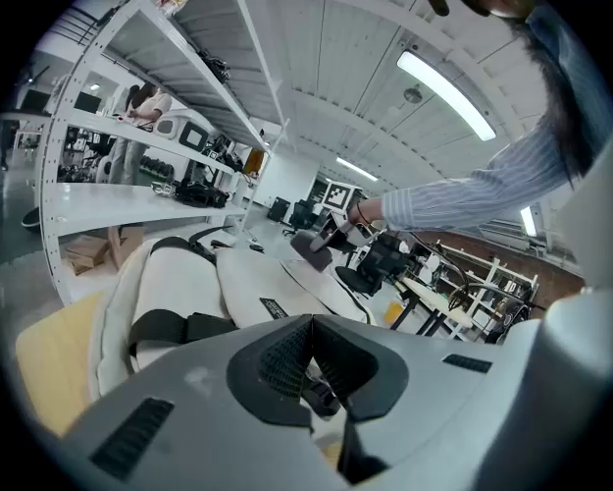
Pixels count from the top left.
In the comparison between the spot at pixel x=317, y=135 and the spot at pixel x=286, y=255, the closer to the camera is the spot at pixel x=286, y=255.
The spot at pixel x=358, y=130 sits 2.4 metres from the camera.
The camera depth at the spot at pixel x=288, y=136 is 3.7 metres.
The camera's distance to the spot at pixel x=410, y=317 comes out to 2.3 metres.
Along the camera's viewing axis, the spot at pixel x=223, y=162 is 1.1 metres out.
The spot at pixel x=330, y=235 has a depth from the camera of 0.4 metres.
